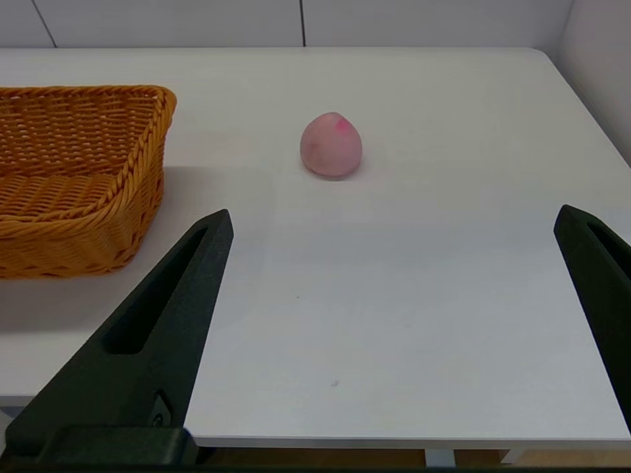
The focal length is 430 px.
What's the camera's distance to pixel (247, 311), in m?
about 0.303 m
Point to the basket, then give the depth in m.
(44, 177), 0.425 m
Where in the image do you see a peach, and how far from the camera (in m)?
(330, 145), 0.395 m
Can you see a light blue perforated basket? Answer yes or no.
no
